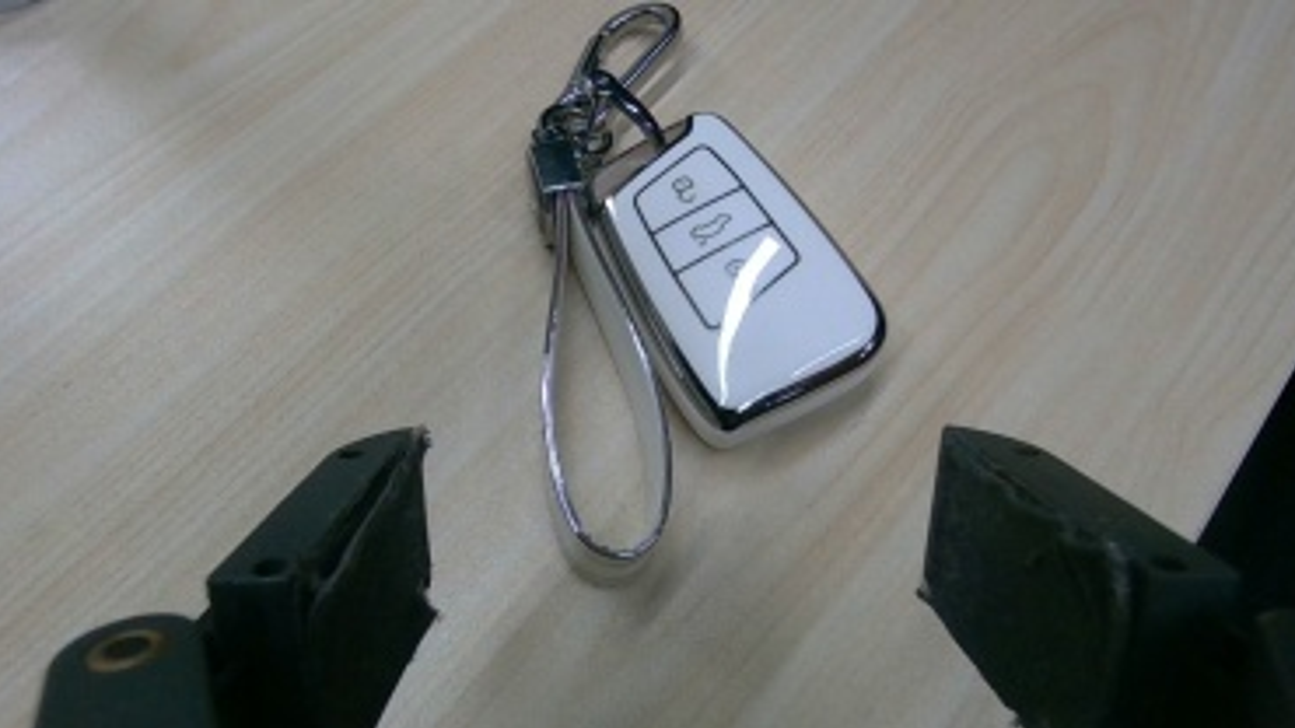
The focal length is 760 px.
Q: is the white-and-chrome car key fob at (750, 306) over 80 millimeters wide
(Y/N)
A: N
